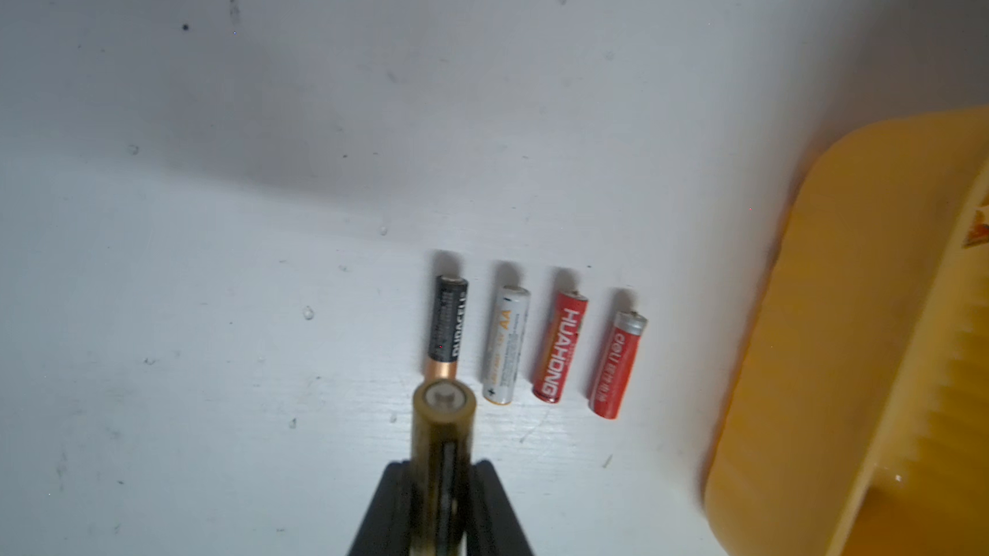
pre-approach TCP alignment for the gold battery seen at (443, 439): Right 0 millimetres and up 22 millimetres.
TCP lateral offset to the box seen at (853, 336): Right 165 millimetres.
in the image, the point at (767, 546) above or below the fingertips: Below.
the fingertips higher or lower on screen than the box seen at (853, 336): Lower.
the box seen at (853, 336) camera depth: 156 millimetres.
